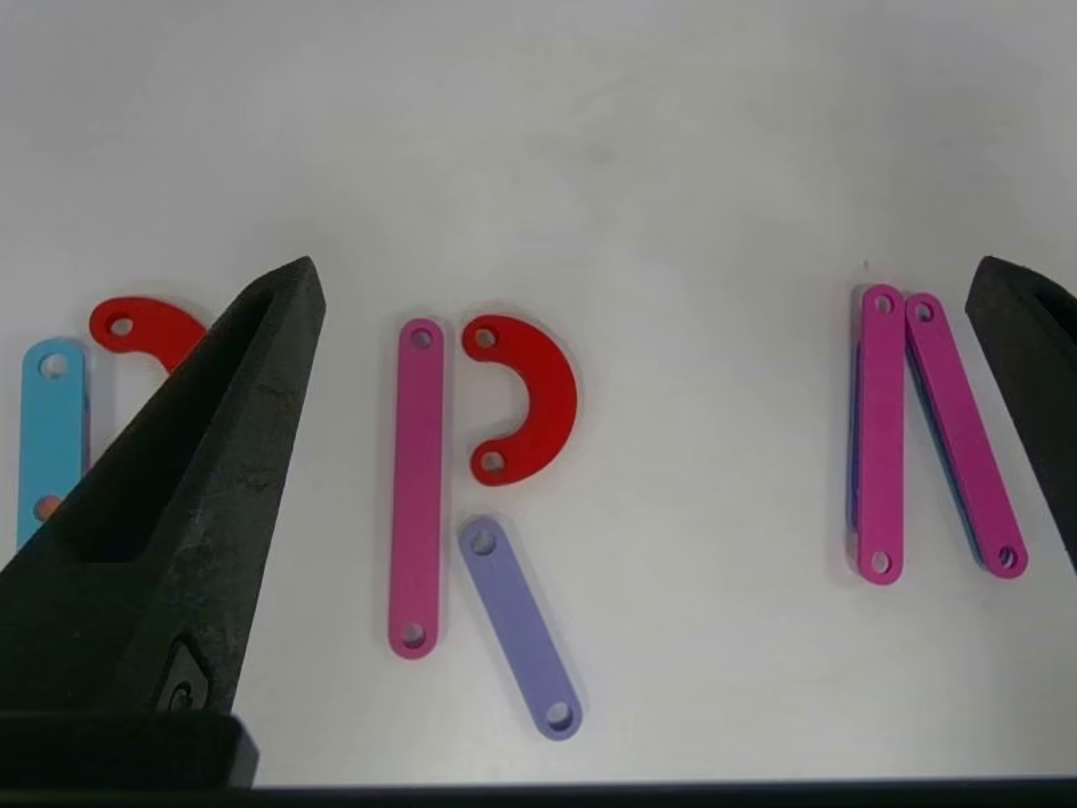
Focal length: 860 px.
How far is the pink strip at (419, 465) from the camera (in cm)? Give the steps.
Physical size ≈ 12.9 cm
Edge pixels: (412, 658), (425, 319)
Apparent size = √((425 − 412)² + (658 − 319)²) = 339 px
Distance from the camera = focal length × physical size / apparent size = 860 × 12.9 / 339 = 32.7 cm
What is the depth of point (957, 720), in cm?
35.9
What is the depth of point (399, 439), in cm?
33.4
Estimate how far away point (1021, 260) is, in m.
0.42
